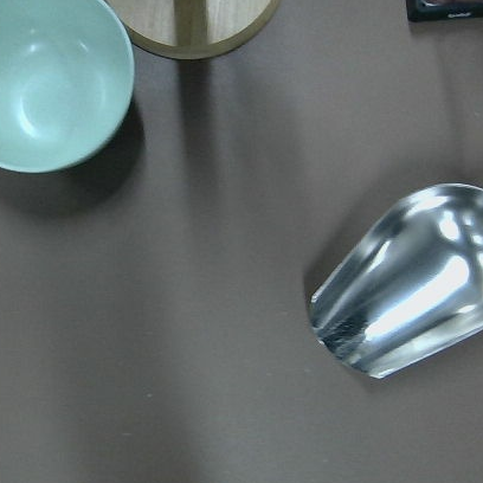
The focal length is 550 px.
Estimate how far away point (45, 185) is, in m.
0.415
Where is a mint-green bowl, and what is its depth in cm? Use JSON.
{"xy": [36, 65], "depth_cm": 41.2}
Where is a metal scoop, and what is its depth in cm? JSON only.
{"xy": [444, 266], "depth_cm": 36.3}
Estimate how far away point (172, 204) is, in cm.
40.7
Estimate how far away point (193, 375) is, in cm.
39.6
